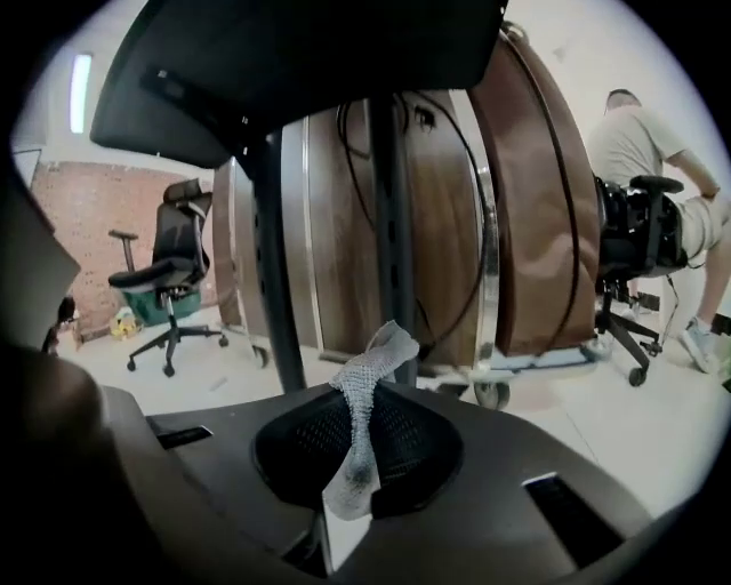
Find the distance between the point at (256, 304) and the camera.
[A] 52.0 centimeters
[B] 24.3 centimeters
A
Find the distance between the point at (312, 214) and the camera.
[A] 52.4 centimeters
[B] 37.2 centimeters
B
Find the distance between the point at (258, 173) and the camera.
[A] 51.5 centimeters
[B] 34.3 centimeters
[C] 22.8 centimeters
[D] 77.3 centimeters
C
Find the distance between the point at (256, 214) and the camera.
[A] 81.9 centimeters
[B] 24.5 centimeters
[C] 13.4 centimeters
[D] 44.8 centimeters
B
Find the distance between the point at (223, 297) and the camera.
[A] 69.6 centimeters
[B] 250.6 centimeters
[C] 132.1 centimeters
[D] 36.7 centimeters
A
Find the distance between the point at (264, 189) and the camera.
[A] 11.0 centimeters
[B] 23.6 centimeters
B
